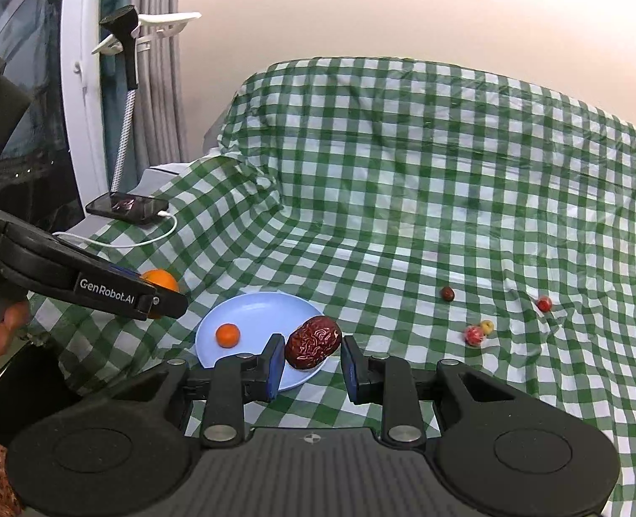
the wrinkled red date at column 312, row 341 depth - 14 centimeters
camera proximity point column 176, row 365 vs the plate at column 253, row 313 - Point column 176, row 365
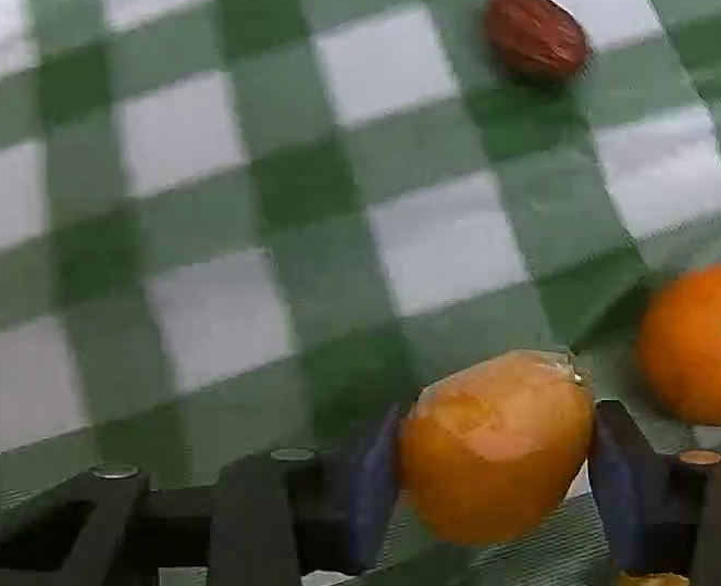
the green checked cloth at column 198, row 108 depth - 23 centimeters
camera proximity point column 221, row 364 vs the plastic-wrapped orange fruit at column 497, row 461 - The plastic-wrapped orange fruit at column 497, row 461
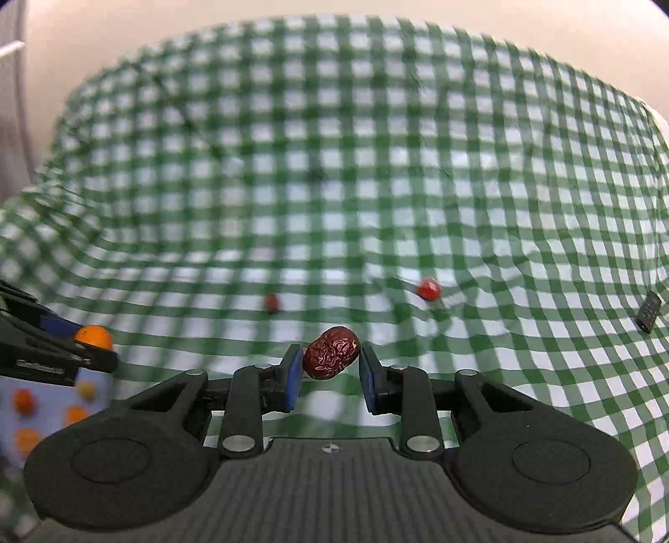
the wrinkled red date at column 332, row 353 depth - 14 centimeters
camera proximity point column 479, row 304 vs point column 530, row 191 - Point column 479, row 304
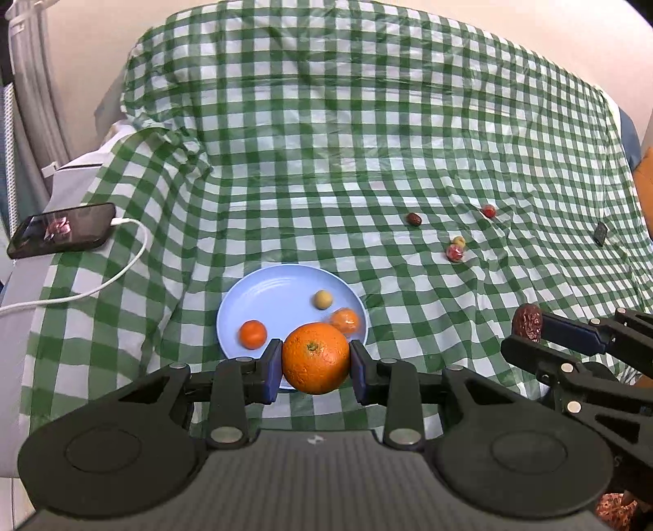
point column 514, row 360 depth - 15 centimeters
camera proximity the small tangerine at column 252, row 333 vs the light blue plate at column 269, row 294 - The small tangerine
